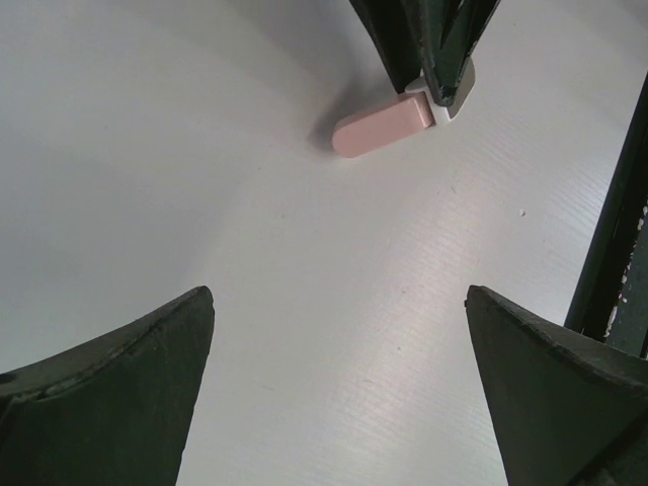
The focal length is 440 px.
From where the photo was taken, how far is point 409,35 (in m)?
0.251

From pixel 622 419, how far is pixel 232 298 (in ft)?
0.732

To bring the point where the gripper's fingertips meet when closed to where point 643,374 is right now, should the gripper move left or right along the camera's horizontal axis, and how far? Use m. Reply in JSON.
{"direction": "right", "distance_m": 0.050}

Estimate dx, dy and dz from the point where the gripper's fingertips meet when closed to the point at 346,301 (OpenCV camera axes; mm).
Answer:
(10, 19, 133)

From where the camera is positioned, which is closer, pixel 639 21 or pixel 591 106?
pixel 591 106

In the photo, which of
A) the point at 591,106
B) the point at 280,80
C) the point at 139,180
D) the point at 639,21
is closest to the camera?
the point at 139,180

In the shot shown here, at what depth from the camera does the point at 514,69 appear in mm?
339

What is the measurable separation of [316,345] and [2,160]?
20.1 centimetres

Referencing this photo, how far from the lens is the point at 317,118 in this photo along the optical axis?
289 mm

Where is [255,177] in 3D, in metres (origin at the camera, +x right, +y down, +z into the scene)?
(-0.042, -0.041, 0.275)

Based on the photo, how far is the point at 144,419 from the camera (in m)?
0.100

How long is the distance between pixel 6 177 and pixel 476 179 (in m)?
0.293

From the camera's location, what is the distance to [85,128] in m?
0.251

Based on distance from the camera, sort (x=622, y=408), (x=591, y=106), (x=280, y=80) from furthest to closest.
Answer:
(x=591, y=106) → (x=280, y=80) → (x=622, y=408)

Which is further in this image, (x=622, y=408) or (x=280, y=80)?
(x=280, y=80)

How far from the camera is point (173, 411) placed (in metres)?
0.116

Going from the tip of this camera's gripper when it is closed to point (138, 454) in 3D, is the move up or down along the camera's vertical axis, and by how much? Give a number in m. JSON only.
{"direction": "down", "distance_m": 0.028}

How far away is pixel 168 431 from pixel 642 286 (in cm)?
38.8

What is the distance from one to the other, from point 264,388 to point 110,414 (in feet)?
0.609

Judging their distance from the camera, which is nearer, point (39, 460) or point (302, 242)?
point (39, 460)

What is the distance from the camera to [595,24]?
369 mm

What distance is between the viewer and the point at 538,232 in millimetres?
329

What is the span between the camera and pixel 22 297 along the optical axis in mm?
235

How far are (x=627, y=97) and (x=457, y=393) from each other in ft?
0.988

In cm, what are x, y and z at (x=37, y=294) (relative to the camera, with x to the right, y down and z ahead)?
(-15.1, 2.7, 23.7)

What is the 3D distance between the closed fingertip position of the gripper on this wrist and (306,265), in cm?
13.0

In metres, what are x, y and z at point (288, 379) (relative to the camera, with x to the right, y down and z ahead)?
(-0.022, 0.083, 0.268)
